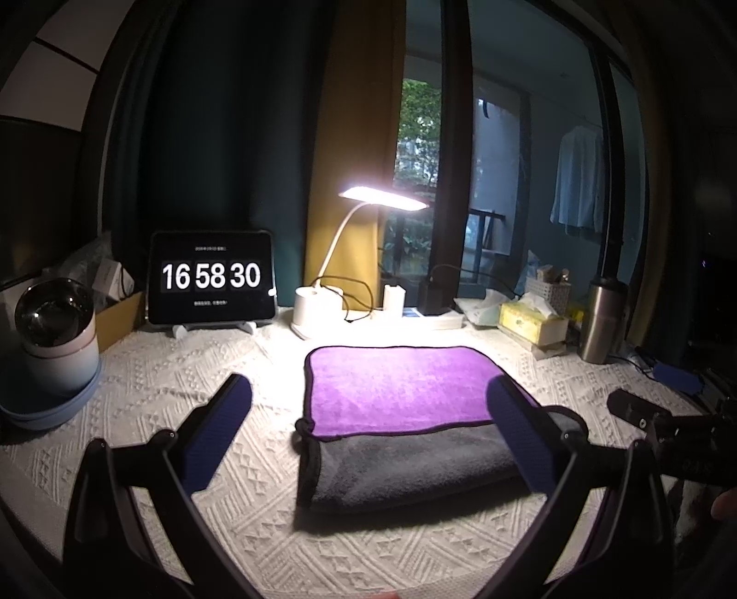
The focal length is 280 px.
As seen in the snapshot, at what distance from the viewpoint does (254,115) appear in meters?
0.432

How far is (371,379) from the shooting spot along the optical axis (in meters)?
0.363

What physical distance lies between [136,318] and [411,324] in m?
0.528

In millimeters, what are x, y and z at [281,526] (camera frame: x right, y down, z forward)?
(-61, 165, 147)

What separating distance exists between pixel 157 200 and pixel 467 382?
0.655 metres

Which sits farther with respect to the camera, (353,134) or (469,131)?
(469,131)

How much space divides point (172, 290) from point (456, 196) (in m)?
0.679

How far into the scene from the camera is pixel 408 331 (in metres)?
0.547

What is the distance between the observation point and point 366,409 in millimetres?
299

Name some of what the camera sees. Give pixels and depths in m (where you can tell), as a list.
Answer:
- towel (396, 391): 0.341 m
- tablet clock (212, 276): 0.458 m
- pot (55, 331)
- lit desk lamp (318, 304): 0.493 m

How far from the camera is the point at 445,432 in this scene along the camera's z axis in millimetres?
255

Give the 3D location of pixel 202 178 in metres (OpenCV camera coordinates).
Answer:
(-0.323, -0.236, 0.455)

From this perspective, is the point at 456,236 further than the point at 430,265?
No

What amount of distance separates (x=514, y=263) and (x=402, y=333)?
2.165m

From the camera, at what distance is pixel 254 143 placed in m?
0.455

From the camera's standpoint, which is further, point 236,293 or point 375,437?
point 236,293

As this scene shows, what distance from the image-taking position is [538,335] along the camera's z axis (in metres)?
0.442

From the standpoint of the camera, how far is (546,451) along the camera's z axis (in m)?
0.060
